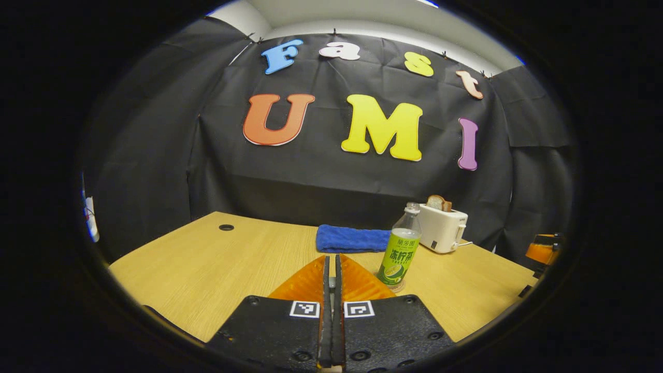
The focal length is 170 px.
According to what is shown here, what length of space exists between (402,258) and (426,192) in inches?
18.75

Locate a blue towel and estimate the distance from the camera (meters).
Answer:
(349, 239), 0.476 meters

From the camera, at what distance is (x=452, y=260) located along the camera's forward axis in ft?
1.231

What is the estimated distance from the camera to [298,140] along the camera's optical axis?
61.5cm

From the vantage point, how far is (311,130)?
618 millimetres

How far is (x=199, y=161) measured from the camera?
0.579m

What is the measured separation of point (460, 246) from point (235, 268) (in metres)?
0.760

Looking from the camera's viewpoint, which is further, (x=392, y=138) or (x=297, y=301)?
(x=392, y=138)

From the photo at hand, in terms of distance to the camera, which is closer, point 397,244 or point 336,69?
point 397,244

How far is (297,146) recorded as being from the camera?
61.4 centimetres

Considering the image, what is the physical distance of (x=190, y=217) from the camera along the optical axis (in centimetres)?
55.6

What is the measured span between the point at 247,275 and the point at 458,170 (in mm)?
887

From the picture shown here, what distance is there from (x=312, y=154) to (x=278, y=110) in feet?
0.944

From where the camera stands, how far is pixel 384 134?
60.9 centimetres

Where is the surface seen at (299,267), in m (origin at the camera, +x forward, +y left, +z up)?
(0.341, 0.073, -0.204)

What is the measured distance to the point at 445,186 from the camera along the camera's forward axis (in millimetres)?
613

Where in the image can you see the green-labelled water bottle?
(401,253)

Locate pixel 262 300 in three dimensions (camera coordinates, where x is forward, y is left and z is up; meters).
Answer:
(0.064, 0.036, -0.067)

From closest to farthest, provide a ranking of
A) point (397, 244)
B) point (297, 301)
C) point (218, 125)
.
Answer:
1. point (297, 301)
2. point (397, 244)
3. point (218, 125)
